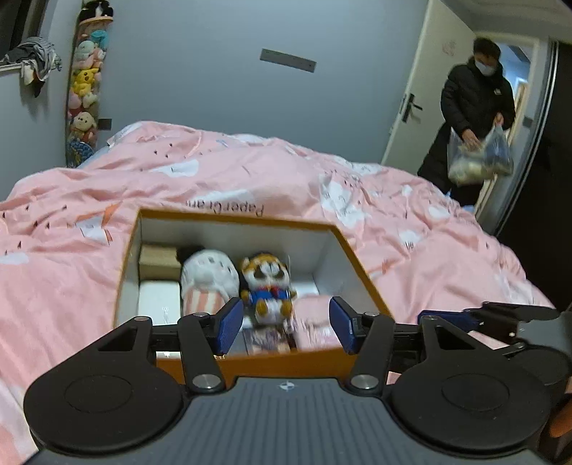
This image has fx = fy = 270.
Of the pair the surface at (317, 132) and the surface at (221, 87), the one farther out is the surface at (317, 132).
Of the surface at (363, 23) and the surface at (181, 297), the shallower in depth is the surface at (181, 297).
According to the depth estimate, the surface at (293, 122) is 2.00 m from the camera.
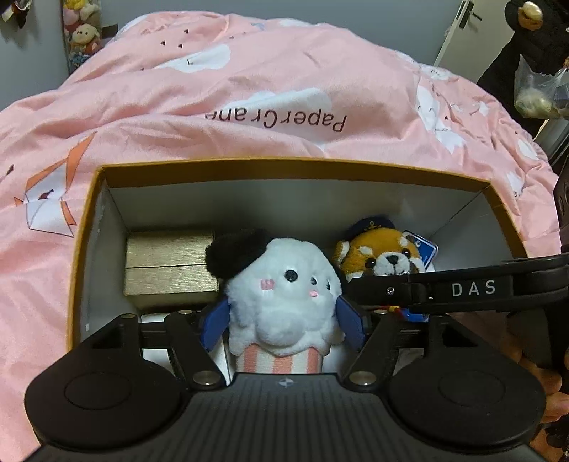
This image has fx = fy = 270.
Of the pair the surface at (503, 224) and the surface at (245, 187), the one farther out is the surface at (503, 224).
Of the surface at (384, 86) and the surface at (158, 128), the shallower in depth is the surface at (158, 128).
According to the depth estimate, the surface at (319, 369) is 0.15 m from the camera.
